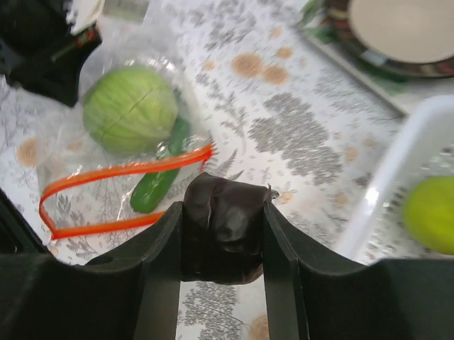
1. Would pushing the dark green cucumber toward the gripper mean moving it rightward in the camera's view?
yes
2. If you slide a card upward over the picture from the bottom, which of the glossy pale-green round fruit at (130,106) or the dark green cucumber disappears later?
the glossy pale-green round fruit
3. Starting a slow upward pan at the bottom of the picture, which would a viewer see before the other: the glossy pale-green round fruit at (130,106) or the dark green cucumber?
the dark green cucumber
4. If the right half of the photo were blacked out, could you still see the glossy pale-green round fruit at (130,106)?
yes
